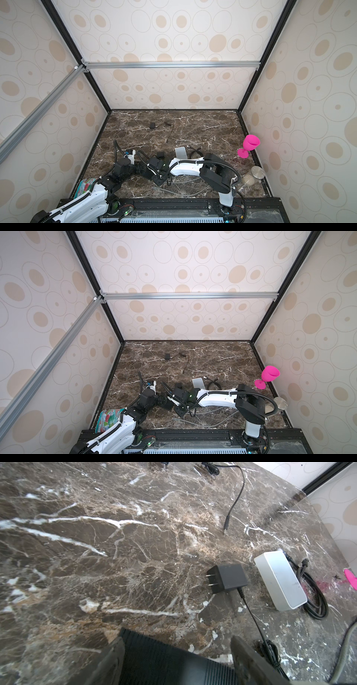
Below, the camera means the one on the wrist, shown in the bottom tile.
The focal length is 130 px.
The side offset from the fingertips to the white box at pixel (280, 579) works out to 7.5 in right.
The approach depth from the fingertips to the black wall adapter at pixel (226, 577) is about 3.5 in.
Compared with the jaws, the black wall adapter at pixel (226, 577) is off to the right.
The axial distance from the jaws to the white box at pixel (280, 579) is 5.3 in.
